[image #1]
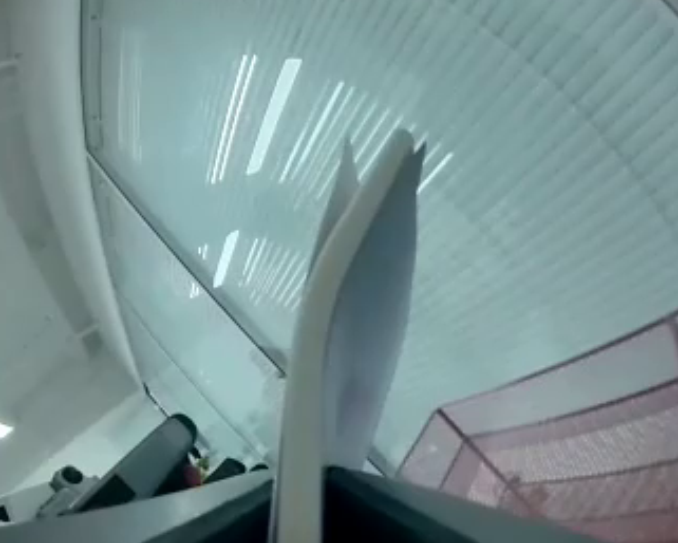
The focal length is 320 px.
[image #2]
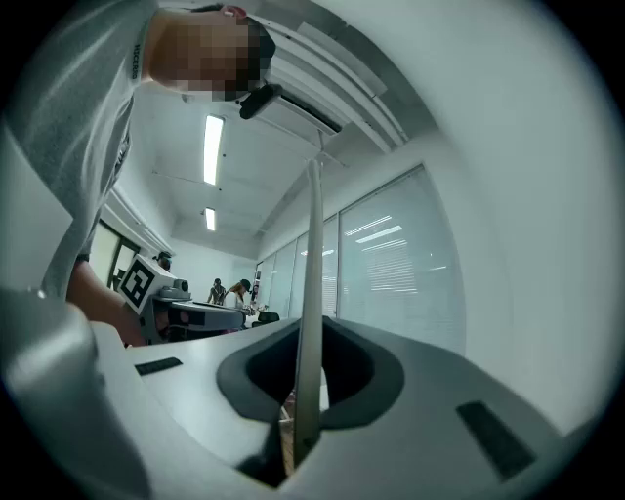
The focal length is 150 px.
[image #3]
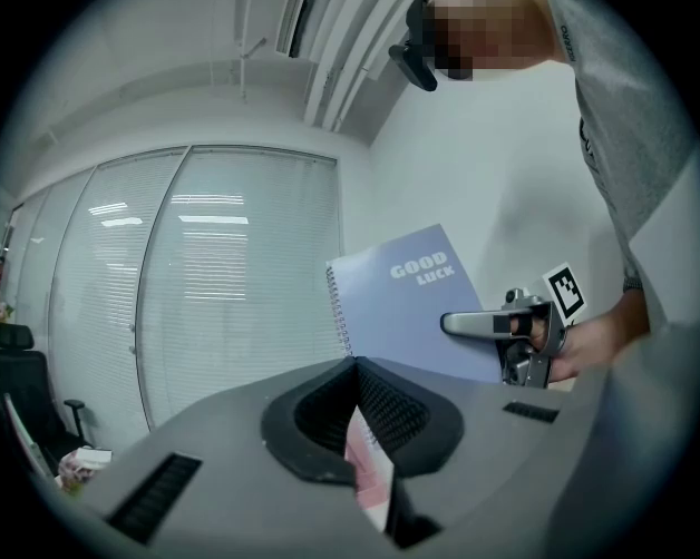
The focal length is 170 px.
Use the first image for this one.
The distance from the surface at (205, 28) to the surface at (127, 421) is four hundred seventy centimetres.
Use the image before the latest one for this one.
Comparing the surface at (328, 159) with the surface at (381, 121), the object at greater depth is the surface at (328, 159).
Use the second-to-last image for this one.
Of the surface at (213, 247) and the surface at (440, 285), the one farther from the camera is the surface at (213, 247).
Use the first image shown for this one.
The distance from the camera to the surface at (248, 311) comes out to eighty-nine centimetres.
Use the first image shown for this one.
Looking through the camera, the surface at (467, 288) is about forty-nine centimetres away.
